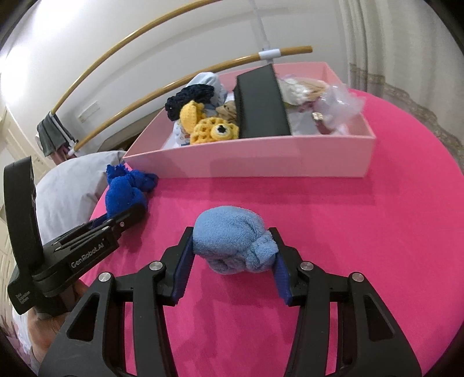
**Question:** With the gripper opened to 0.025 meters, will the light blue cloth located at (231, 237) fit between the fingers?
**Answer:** No

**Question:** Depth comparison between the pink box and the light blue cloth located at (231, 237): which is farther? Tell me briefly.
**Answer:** The pink box.

